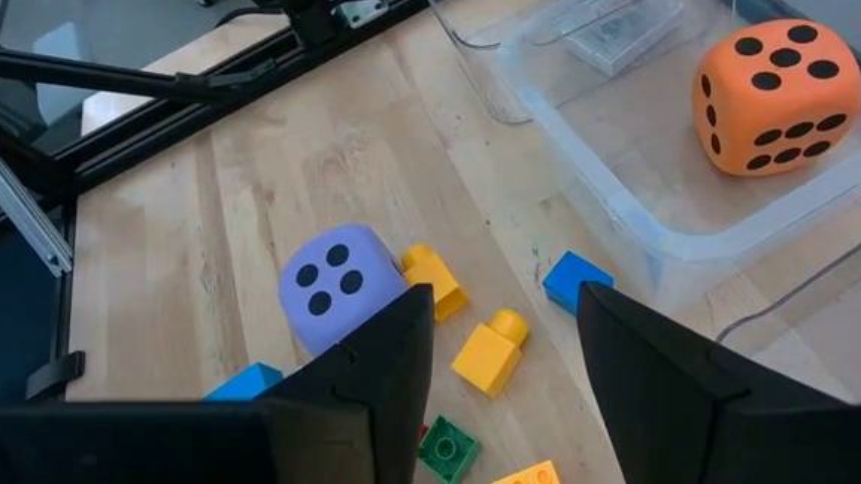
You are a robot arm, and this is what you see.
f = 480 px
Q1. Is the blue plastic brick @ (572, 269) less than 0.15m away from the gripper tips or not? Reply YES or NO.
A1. NO

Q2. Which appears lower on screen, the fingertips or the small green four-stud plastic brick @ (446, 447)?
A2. In the picture, the small green four-stud plastic brick @ (446, 447) appears lower than the fingertips.

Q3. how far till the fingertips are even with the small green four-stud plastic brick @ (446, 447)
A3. 0.150m from the fingertips.

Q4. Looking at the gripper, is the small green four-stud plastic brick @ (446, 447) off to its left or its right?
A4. My answer: left.

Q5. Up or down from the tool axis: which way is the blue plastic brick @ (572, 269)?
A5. Go down.

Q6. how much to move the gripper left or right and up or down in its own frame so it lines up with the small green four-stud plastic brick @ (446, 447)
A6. The gripper should go 0.018m left and 0.200m down.

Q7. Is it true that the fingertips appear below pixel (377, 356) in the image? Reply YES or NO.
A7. NO.

